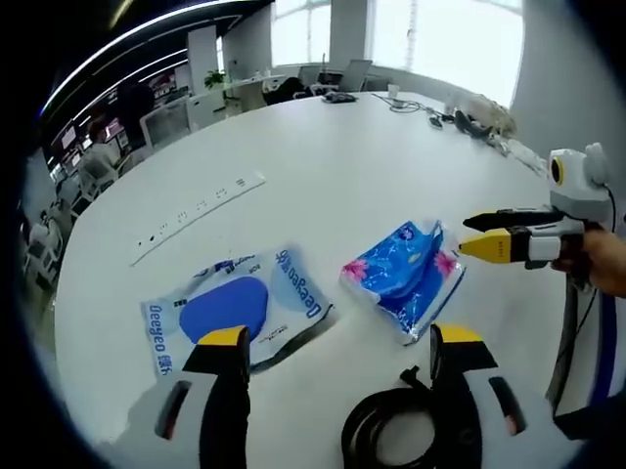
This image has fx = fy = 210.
In this image, which is closer: pixel (271, 288) or pixel (469, 161)?
Pixel (271, 288)
In this image, which is closer: pixel (349, 379) or pixel (284, 195)?
Pixel (349, 379)
In this image, which is closer: pixel (290, 77) or pixel (334, 409)?
Pixel (334, 409)
Would you say pixel (422, 346) lies more than 0.3 m from where the camera is? Return a boolean.
False
How far from pixel (271, 288) is pixel (334, 409) in m?
0.140 m
